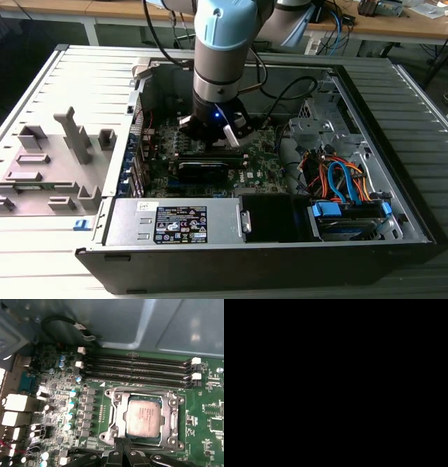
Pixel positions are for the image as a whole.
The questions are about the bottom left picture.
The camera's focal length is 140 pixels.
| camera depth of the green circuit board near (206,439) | 16.7 centimeters. |
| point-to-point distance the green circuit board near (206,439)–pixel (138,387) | 10.4 centimeters. |
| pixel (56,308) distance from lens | 13.6 centimeters. |
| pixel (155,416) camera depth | 16.7 centimeters. |
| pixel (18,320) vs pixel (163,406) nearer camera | Pixel (18,320). |
